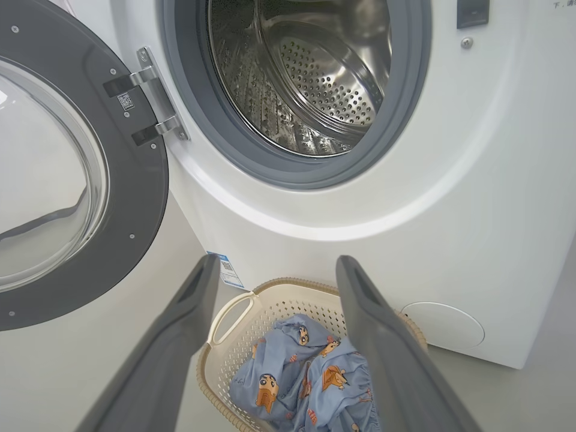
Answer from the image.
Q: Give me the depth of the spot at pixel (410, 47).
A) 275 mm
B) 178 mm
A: A
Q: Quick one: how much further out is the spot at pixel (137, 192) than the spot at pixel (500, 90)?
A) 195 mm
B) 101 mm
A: A
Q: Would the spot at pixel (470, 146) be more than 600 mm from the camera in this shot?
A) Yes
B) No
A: B
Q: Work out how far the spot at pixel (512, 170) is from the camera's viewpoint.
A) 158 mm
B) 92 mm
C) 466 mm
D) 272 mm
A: D
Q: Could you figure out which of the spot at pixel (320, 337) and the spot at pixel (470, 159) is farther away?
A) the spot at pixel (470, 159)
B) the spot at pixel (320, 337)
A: B
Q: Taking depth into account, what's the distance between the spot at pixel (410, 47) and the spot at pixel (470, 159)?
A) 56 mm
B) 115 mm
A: B
